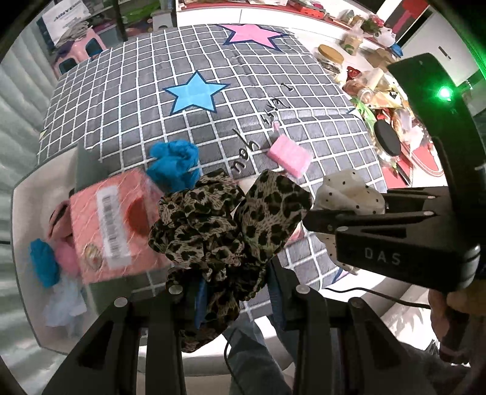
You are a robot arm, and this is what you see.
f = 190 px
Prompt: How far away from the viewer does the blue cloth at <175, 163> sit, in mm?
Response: about 228 mm

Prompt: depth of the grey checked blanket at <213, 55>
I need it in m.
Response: about 0.338 m

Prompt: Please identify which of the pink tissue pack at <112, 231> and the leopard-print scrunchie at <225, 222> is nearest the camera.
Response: the leopard-print scrunchie

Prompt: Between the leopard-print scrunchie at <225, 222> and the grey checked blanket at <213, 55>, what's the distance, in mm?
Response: about 453 mm

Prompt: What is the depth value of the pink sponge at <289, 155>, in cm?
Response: about 28.5 cm

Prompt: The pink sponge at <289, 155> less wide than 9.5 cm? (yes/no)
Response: yes

